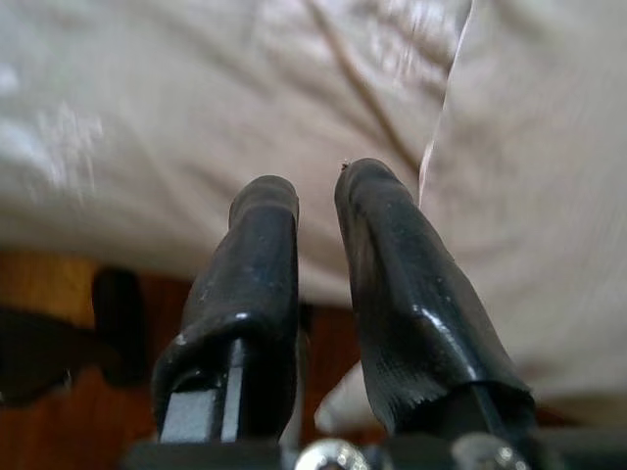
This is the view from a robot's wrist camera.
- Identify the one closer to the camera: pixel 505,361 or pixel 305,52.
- Pixel 505,361, I think.
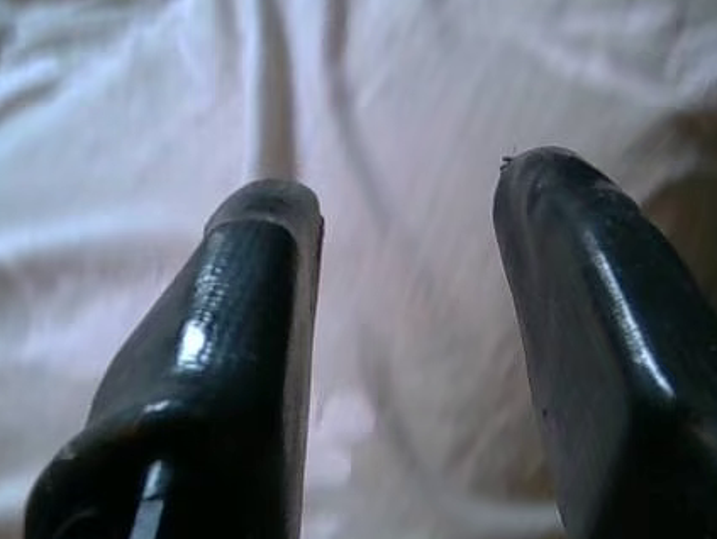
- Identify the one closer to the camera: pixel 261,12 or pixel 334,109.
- Pixel 334,109, I think.
